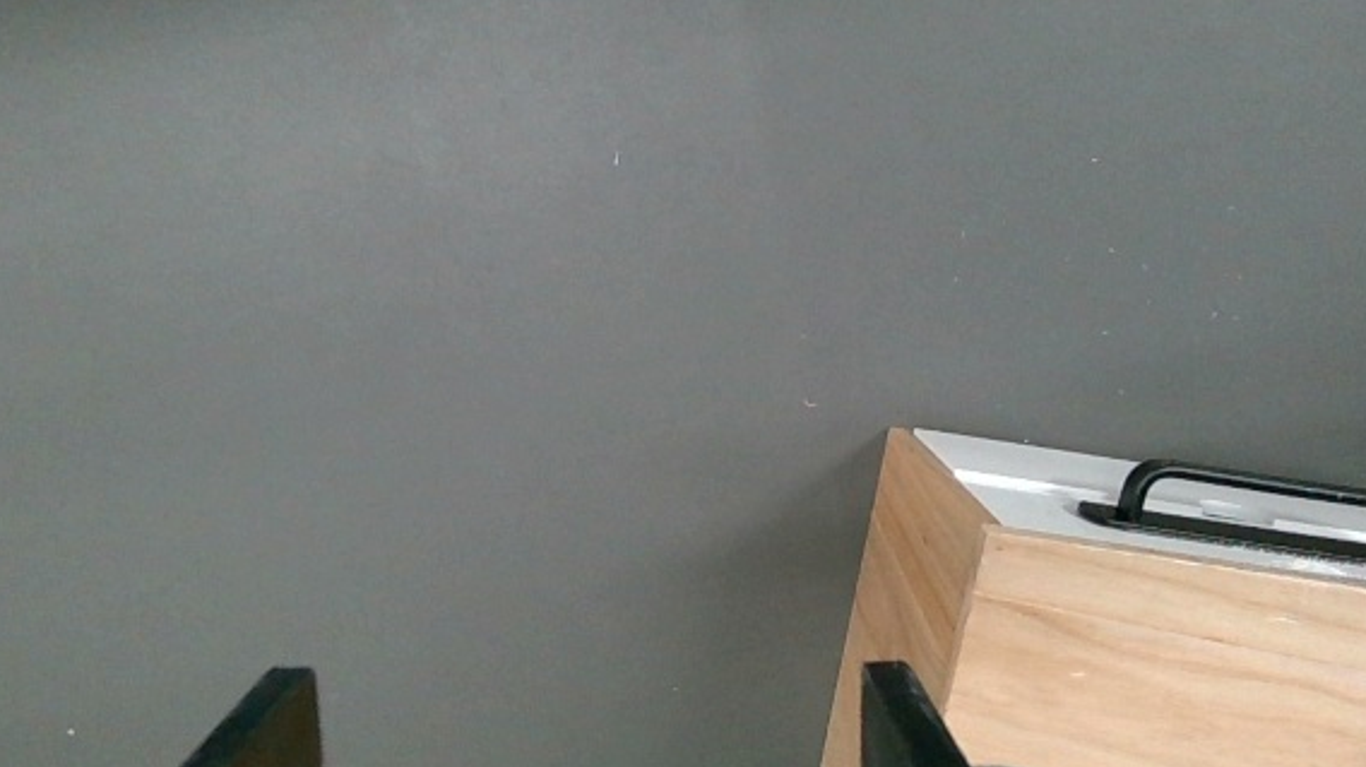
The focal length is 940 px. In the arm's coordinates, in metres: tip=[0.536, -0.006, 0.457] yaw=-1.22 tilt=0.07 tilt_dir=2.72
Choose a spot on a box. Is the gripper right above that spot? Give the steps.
Box: at (1129, 700)
Going straight down, the gripper lands at: (671, 370)
Gap right in the image ≈ 0.216 m
Gap up in the image ≈ -0.128 m
Image right, in the arm's axes = (cos(yaw), sin(yaw)) = (cos(-1.22), sin(-1.22)) = (0.344, -0.939)
Image up, in the arm's axes = (-sin(yaw), cos(yaw)) = (0.939, 0.344)
Move = gap right · image right + gap up · image up = 0.216 · (0.344, -0.939) + (-0.128) · (0.939, 0.344) = (-0.046, -0.247) m
New position = tip + move = (0.536, -0.006) + (-0.046, -0.247) = (0.490, -0.253) m
Distance to move = √((-0.046)² + (-0.247)²) = 0.251 m
Lined up (within 0.02 m)? 0.251 ≥ 0.02, so no
